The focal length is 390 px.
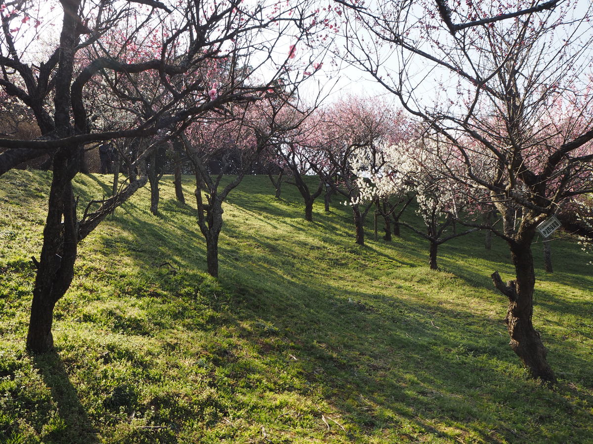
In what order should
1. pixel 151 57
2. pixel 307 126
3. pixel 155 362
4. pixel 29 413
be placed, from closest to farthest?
pixel 29 413 < pixel 155 362 < pixel 151 57 < pixel 307 126

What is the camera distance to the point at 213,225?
13695mm

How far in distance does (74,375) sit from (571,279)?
1140 inches

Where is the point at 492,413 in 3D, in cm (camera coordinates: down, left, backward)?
(427, -438, -870)

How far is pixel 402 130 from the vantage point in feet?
115

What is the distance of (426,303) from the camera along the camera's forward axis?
17578 millimetres

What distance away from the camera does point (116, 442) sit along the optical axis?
562 cm

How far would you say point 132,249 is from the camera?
1418 cm

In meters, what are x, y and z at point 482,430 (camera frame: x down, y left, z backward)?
(4.26, -3.79, -7.93)

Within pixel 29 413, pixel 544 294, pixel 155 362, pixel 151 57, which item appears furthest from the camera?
pixel 544 294

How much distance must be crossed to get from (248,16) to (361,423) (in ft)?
26.6

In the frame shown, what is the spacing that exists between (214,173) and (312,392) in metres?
50.7

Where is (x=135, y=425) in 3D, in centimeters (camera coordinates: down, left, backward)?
(313, 248, -600)

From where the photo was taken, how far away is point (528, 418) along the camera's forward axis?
8.62 m

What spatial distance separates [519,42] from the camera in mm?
7488

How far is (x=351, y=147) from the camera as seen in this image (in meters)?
29.8

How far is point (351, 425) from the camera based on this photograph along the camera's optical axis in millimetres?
7363

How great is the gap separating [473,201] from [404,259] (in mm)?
18065

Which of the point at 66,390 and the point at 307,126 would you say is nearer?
the point at 66,390

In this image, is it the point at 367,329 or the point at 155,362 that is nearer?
the point at 155,362

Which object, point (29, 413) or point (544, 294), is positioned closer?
point (29, 413)

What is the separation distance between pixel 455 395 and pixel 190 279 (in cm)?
826

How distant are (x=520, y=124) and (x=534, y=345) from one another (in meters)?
6.10
